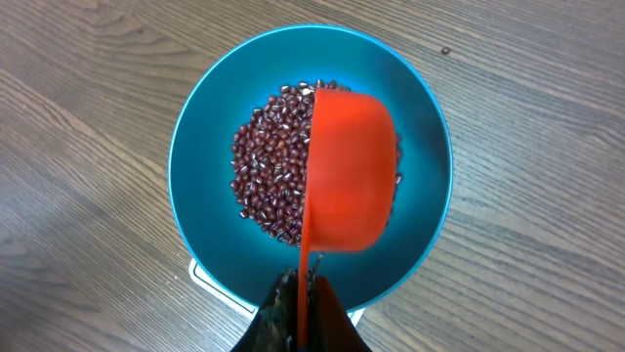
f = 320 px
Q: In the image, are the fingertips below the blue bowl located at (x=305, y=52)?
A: Yes.
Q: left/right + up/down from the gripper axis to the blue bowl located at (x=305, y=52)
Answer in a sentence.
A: Go 0.4 cm to the left and 5.8 cm up.
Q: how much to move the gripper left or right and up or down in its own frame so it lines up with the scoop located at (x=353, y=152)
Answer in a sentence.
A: The sideways and vertical offset from the gripper's axis to the scoop located at (x=353, y=152) is 1.3 cm to the right and 3.6 cm up.
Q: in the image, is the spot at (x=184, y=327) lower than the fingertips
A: Yes.
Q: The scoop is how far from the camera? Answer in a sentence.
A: It's about 9.9 cm away.
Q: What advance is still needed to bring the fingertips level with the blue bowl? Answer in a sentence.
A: I'd say 14.6 cm.
